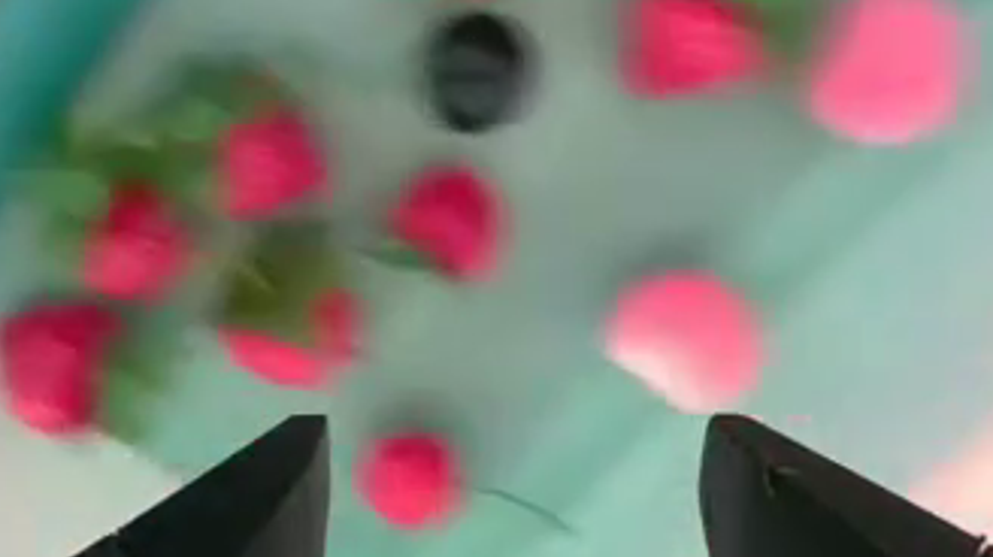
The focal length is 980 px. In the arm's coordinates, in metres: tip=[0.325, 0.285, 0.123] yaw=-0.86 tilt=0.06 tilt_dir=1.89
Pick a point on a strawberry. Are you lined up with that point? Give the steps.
Strawberry: at (446, 219)
Going straight down, the gripper lands at: (505, 195)
Offset right in the image ≈ -0.013 m
Offset up in the image ≈ -0.003 m
Image right, in the arm's axes = (cos(yaw), sin(yaw)) = (cos(-0.86), sin(-0.86)) = (0.652, -0.758)
Image up, in the arm's axes = (-sin(yaw), cos(yaw)) = (0.758, 0.652)
Move = offset right × image right + offset up × image up = -0.013 × (0.652, -0.758) + (-0.003) × (0.758, 0.652) = (-0.011, 0.008) m
New position = tip + move = (0.325, 0.285) + (-0.011, 0.008) = (0.314, 0.293) m
Distance to move = √((-0.011)² + 0.008²) = 0.014 m
Lined up (within 0.02 m)? 0.014 < 0.02, so yes
